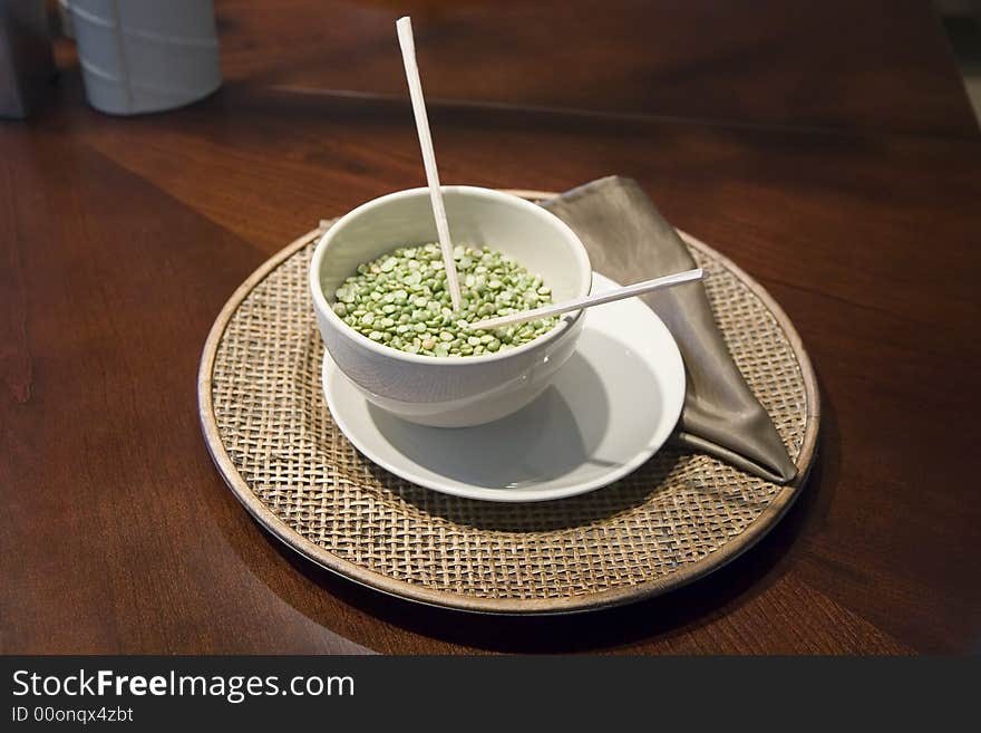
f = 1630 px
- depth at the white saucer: 85.3 cm
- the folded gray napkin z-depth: 90.4 cm
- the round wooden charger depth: 79.8 cm
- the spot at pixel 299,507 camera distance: 79.9 cm
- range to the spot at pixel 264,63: 116.3 cm
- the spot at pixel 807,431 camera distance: 85.0 cm
